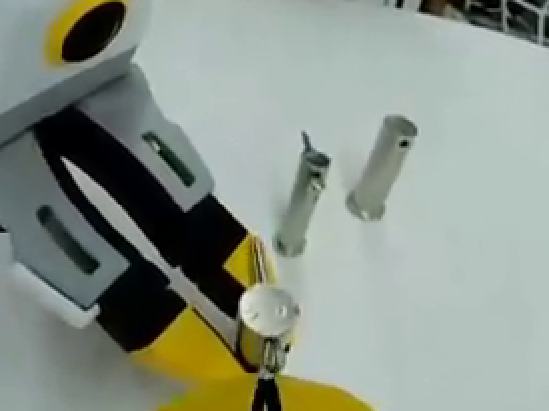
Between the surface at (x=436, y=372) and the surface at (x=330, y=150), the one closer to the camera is the surface at (x=436, y=372).
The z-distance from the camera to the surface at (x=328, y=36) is 43.3 cm.
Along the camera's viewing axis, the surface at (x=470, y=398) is 18.0 cm out.
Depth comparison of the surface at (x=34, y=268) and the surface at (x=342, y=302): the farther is the surface at (x=342, y=302).
